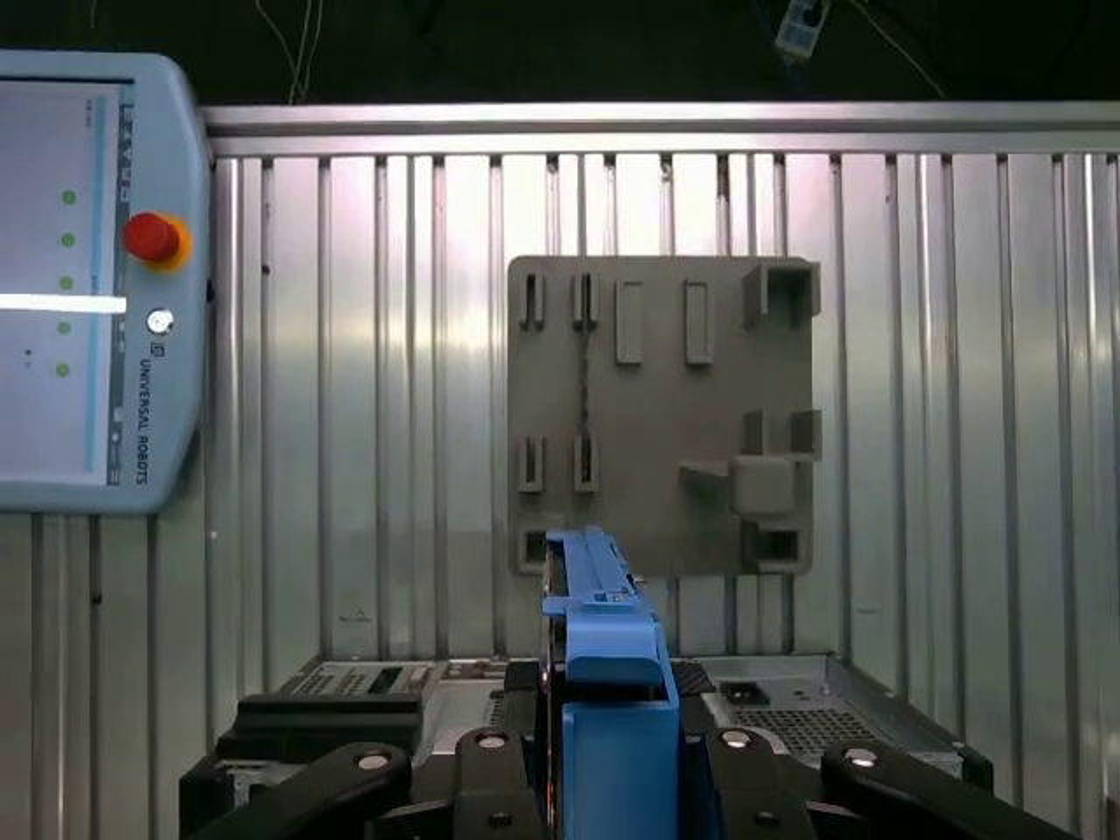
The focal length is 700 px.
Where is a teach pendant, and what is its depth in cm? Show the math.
Location: (86, 279)
Endpoints: (104, 513), (105, 53)
Apparent size = √((105 - 104)² + (513 - 53)²) = 460 px
True size ≈ 29.7 cm
Depth = focal length · true size / apparent size = 700 · 29.7 / 460 = 45.2 cm
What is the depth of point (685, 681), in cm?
14.7
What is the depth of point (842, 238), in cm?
48.9
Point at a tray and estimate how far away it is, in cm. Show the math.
Location: (655, 412)
Endpoints: (664, 258), (664, 574)
Apparent size = 574 - 258 = 316 px
True size ≈ 21.6 cm
Depth = focal length · true size / apparent size = 700 · 21.6 / 316 = 47.8 cm
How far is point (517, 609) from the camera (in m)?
0.48
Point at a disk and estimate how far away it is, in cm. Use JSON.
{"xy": [604, 674], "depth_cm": 12.9}
